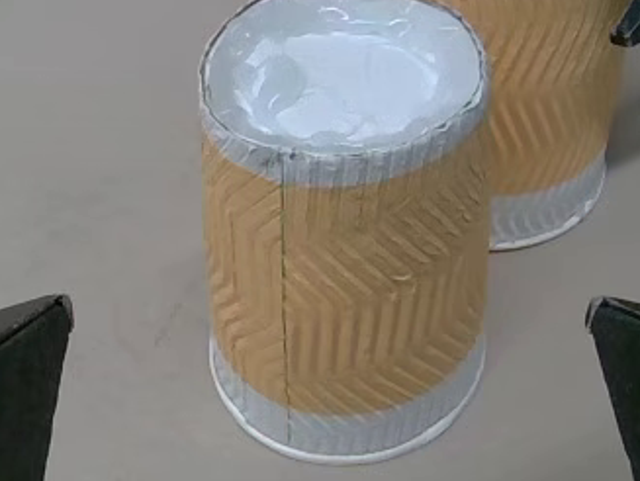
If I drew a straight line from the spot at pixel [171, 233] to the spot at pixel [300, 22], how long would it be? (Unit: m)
0.098 m
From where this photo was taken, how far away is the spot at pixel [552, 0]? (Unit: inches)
6.7 in
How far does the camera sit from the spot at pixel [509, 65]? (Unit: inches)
7.2 in
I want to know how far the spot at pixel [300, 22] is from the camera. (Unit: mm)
149 mm
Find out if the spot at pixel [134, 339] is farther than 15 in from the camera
no
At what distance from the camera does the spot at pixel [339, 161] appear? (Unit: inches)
5.0 in
